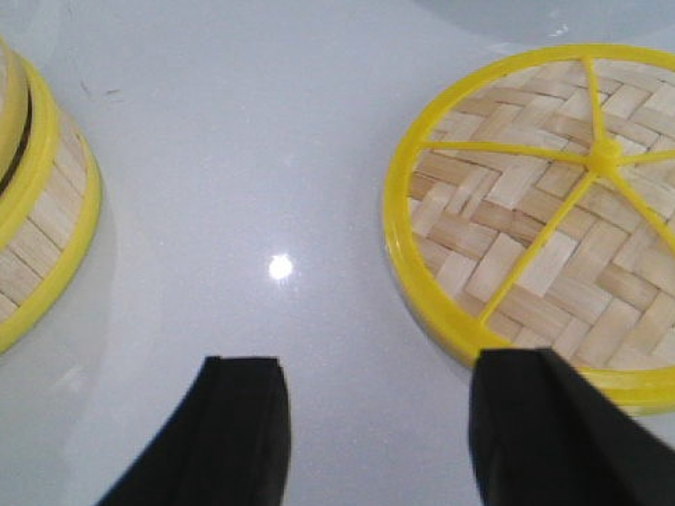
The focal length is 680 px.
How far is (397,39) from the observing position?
457 millimetres

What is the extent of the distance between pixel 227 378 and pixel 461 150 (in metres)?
0.290

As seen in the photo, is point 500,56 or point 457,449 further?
point 500,56

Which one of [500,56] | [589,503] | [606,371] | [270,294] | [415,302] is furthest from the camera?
[500,56]

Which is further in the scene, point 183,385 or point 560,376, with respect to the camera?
point 183,385

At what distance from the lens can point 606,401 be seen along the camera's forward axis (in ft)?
0.290

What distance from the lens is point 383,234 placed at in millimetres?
377

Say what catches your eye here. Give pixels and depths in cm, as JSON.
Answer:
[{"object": "woven lid", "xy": [604, 221], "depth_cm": 31.9}]

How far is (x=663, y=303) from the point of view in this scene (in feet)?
0.993

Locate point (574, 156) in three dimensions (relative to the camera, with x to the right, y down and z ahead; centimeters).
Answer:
(11.8, -4.8, 33.6)

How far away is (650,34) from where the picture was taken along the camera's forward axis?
426 mm

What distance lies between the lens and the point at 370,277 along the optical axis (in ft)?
1.195

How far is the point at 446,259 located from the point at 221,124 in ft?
0.607

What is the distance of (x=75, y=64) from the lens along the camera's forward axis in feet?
1.609

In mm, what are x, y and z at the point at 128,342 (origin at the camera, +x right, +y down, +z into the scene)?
(-108, 46, 365)

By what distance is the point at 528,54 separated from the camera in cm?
40.7

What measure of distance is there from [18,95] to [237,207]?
0.126 metres

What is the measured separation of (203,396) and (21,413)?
30.1 cm
